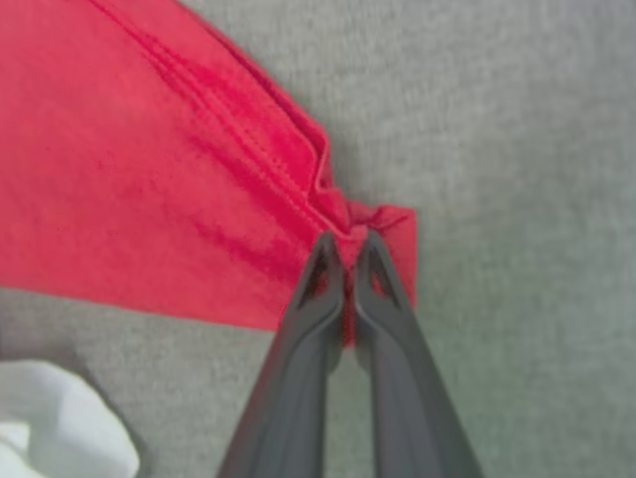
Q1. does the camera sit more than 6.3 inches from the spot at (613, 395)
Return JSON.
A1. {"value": false}

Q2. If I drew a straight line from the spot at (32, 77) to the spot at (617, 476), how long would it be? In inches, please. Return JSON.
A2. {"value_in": 8}

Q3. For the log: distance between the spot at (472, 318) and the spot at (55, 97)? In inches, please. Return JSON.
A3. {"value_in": 5}

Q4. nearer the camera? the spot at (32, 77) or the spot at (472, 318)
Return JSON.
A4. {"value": "spot at (472, 318)"}

